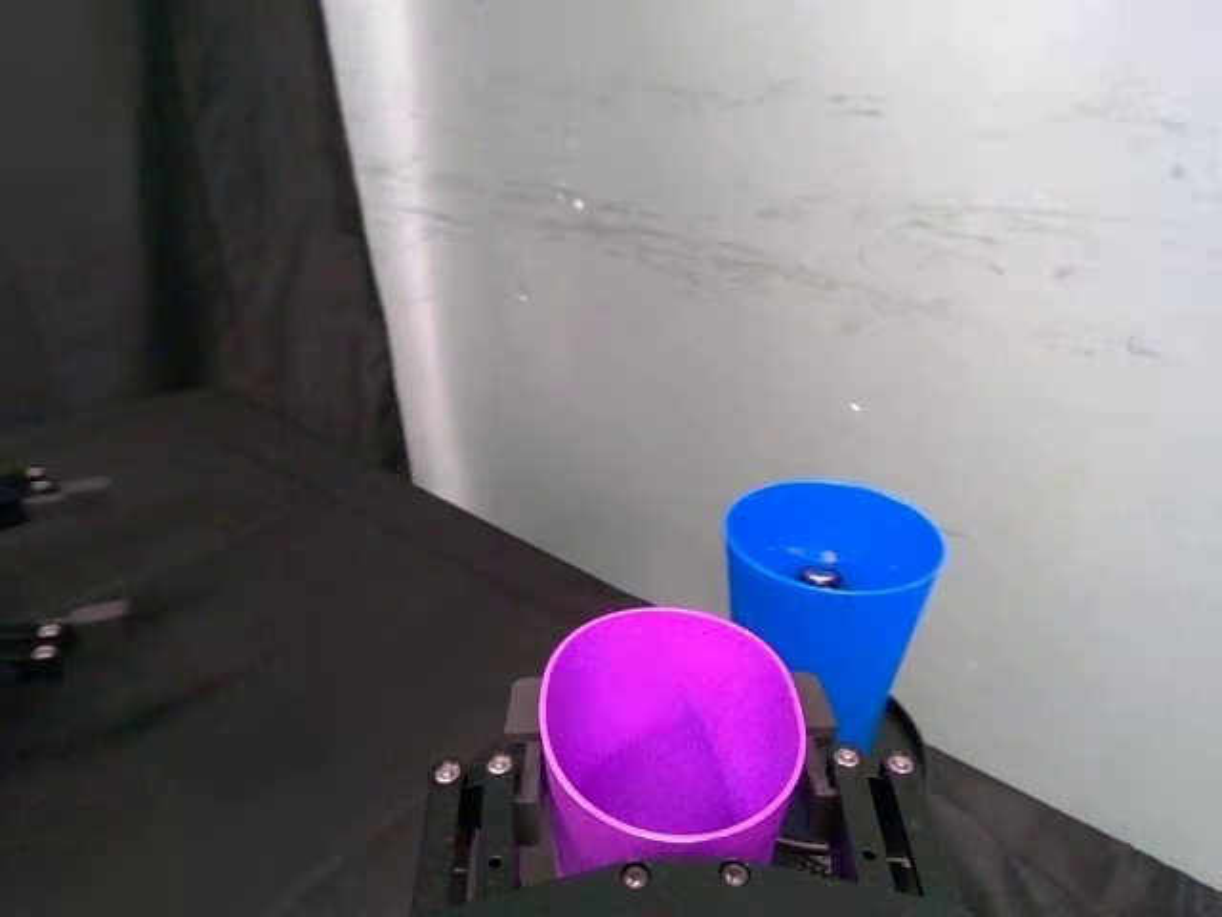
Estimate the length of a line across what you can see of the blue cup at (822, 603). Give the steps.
Physical size: about 5.3 cm
Opposite edges: (727, 567), (909, 636)
Size in the image = sqrt((909 - 727)^2 + (636 - 567)^2) = 195 px
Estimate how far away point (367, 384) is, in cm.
92.4
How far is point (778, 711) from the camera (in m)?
0.153
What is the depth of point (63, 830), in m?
0.325
